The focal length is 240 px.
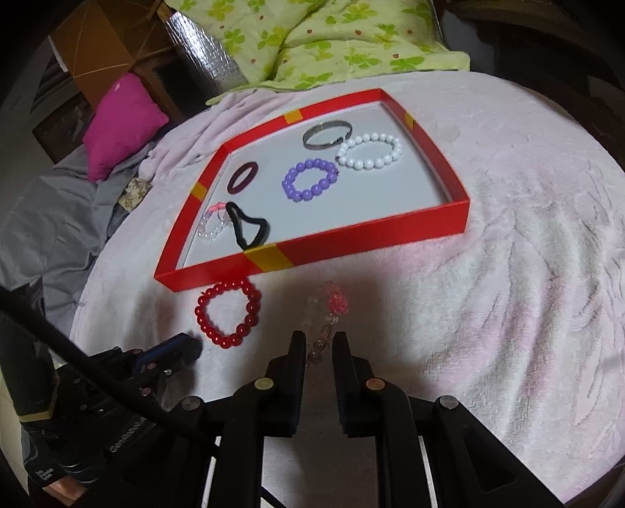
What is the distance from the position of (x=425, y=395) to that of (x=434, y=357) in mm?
21

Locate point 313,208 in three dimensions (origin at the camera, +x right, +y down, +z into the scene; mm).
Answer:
(-3, -56, 196)

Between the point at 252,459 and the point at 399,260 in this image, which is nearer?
the point at 252,459

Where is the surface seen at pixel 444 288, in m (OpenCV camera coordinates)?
(0.074, 0.008, 0.126)

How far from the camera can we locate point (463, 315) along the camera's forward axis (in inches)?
4.50

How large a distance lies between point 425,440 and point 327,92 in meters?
0.59

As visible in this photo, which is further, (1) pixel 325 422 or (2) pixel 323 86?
(2) pixel 323 86

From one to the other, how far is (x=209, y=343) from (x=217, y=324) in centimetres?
1.6

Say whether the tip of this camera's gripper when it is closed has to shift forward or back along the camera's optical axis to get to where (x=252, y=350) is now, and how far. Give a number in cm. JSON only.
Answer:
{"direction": "forward", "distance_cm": 2.2}

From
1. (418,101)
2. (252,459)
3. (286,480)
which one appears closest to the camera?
(252,459)

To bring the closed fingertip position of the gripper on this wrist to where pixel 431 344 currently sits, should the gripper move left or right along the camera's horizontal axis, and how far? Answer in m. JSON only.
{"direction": "right", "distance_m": 0.059}

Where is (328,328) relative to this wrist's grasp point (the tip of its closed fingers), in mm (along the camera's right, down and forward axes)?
(6, -5, 11)

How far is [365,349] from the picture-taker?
0.13 metres

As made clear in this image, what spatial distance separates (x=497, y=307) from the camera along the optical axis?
0.11 metres

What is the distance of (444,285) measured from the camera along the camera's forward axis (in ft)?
0.42

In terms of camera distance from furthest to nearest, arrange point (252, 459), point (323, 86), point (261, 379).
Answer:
point (323, 86) → point (261, 379) → point (252, 459)

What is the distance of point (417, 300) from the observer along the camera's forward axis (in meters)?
0.13

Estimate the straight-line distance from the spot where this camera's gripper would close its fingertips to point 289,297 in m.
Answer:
0.04

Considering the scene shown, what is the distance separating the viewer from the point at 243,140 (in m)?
0.33

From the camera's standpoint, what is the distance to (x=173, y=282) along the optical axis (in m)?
0.19

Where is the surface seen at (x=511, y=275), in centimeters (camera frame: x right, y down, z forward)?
(12.0, 0.0, 11.2)

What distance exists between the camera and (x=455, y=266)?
0.13m

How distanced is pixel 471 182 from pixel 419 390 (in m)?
0.17

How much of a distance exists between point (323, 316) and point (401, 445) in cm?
10.0

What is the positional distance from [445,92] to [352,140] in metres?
0.25

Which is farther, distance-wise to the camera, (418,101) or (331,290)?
(418,101)

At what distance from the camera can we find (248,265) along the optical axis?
16.8cm
